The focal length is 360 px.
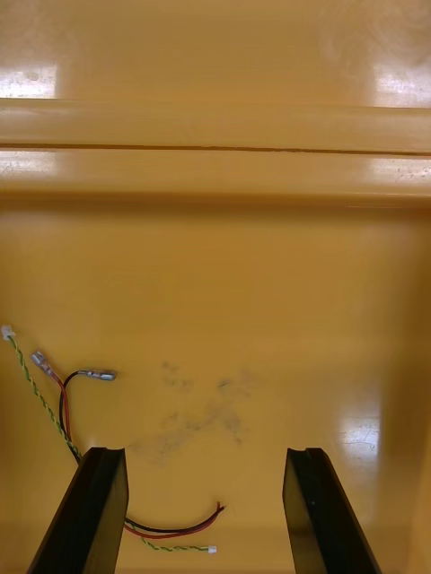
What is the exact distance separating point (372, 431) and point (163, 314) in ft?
0.52

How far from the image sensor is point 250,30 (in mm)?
176

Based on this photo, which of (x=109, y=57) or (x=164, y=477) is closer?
(x=109, y=57)

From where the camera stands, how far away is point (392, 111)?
127 millimetres

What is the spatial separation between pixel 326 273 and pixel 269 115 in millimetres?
108

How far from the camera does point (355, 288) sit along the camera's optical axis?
21.0cm

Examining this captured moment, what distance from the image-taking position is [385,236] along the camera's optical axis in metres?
0.20

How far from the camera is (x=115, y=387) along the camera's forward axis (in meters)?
0.22

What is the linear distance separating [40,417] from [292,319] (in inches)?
6.74

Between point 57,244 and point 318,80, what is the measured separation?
0.545 ft

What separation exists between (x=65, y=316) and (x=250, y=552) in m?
0.21

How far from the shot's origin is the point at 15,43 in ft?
0.58

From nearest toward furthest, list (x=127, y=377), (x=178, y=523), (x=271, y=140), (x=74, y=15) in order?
(x=271, y=140) < (x=74, y=15) < (x=127, y=377) < (x=178, y=523)

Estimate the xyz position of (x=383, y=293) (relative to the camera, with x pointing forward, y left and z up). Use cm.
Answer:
(21.1, -10.5, -0.4)

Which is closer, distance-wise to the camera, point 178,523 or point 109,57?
point 109,57

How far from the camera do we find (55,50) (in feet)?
0.58

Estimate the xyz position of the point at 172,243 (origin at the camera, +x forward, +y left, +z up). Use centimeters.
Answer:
(20.2, 2.0, 2.5)

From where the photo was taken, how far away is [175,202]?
0.20 meters

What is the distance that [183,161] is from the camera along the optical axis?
130mm

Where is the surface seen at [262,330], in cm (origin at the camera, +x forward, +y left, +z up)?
(21.5, -3.3, -2.7)

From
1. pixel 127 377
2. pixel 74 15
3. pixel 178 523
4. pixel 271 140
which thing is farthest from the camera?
pixel 178 523

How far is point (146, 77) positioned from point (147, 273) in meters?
0.10

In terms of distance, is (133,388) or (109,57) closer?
(109,57)
